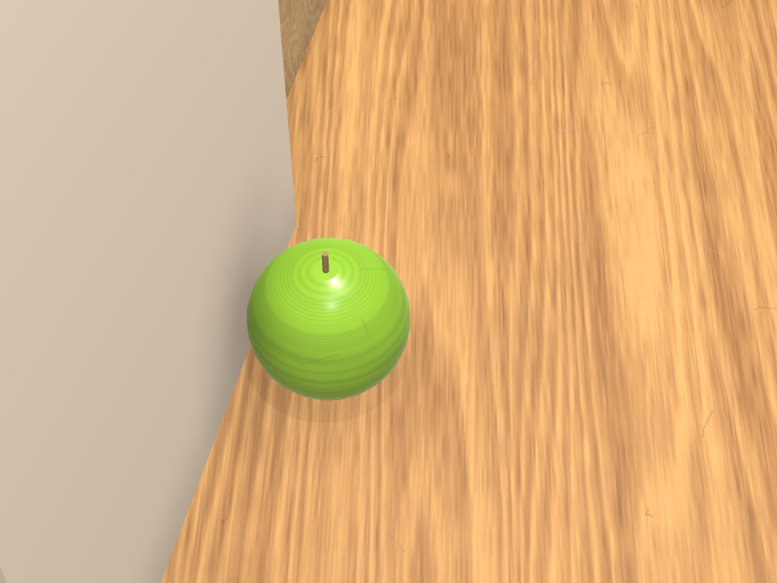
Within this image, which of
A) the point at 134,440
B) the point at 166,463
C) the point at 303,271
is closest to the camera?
the point at 134,440

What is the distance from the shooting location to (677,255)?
64.2 centimetres

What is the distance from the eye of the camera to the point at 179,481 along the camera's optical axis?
54.2cm

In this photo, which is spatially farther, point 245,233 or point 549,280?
point 549,280

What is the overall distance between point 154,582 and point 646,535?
18.6cm

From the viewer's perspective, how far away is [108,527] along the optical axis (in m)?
0.469

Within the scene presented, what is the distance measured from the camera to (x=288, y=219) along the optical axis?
2.093ft

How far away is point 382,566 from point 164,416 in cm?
10.4

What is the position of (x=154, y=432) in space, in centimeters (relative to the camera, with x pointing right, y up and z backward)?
(-8.0, -4.9, -50.0)

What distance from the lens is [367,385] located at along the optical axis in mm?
570

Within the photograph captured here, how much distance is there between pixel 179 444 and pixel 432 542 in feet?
0.339

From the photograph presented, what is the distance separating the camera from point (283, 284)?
559 mm

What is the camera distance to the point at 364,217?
65.7cm

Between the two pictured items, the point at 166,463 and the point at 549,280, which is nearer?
the point at 166,463

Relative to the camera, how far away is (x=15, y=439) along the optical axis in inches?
14.95

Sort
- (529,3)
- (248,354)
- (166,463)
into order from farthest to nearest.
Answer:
(529,3) → (248,354) → (166,463)

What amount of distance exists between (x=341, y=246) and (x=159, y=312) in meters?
0.109

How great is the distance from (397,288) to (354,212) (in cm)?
9.7

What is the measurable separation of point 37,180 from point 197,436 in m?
0.209

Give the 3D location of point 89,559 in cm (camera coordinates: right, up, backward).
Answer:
(-9.4, -8.4, -45.6)

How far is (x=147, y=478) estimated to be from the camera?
502mm

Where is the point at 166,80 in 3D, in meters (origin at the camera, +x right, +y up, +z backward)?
(-0.068, 0.065, -0.445)
